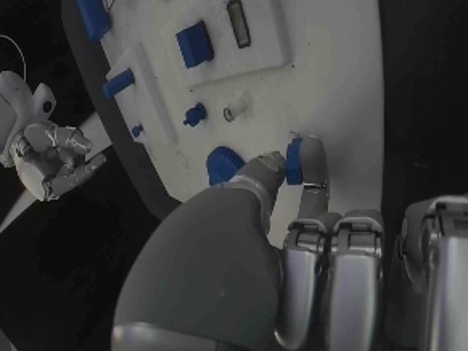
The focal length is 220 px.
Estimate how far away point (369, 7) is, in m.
0.08
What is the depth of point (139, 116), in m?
0.27
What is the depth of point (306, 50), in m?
0.11
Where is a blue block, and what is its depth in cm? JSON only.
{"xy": [195, 45], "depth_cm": 12.6}
